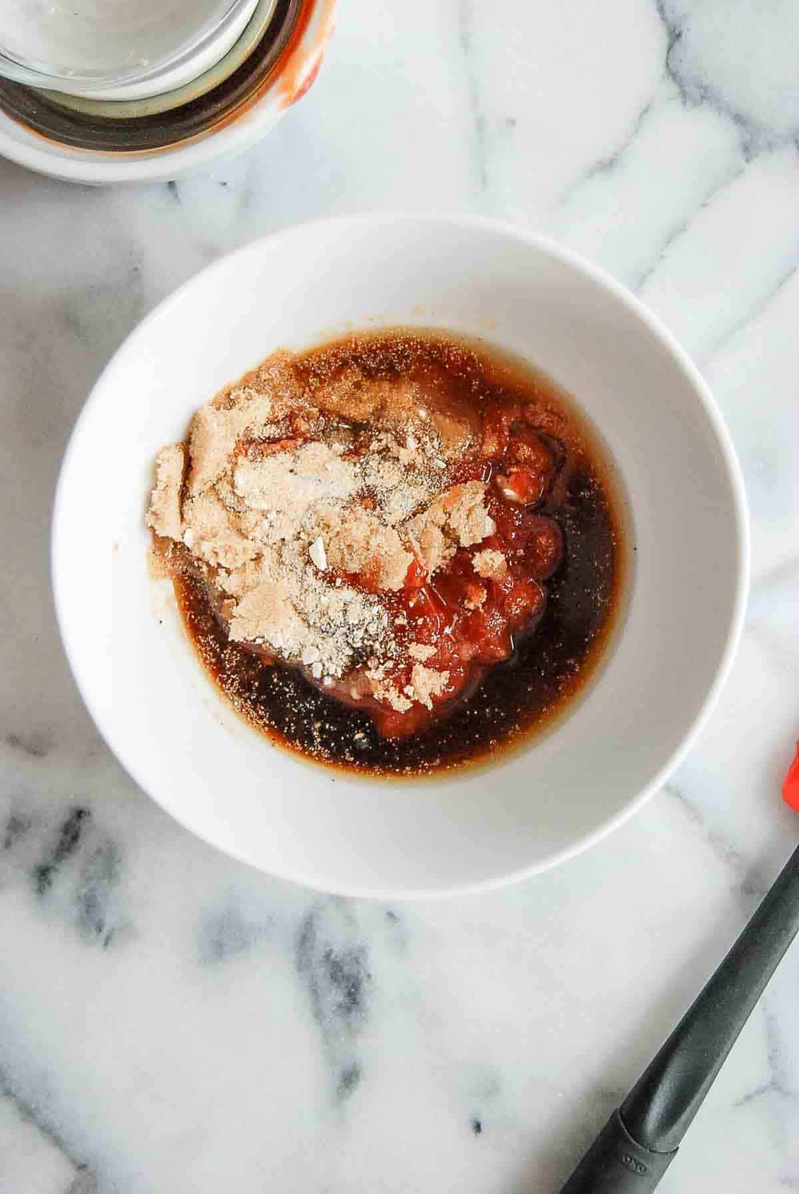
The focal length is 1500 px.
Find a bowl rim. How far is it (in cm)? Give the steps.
Pixel: (671, 350)
Endpoints: (55, 498), (748, 579)
Size in the image = √((748 − 55)² + (579 − 498)²) = 698 px
True size ≈ 15.0 cm
Distance from the camera = focal length × true size / size in the image = 1500 × 15.0 / 698 = 32.2 cm
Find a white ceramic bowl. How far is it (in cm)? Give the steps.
Pixel: (521, 784)
Endpoints: (124, 764), (683, 353)
Size in the image = √((683 − 124)² + (764 − 353)²) = 694 px
True size ≈ 15.7 cm
Distance from the camera = focal length × true size / size in the image = 1500 × 15.7 / 694 = 33.9 cm
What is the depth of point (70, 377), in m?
0.361
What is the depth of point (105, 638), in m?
0.336
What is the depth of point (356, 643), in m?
0.349
